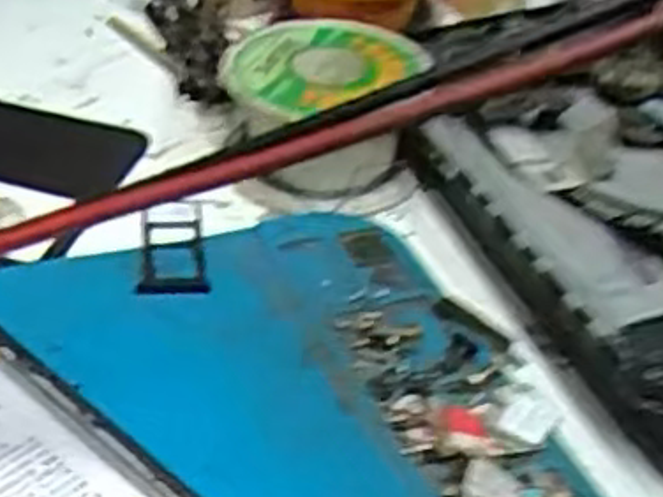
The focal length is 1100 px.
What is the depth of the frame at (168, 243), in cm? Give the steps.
Endpoints: (173, 203), (173, 295)
Physical span ≈ 2.2 cm
Span in the image = 295 - 203 = 92 px
Depth = focal length · physical span / span in the image = 1100 · 2.2 / 92 = 26.3 cm
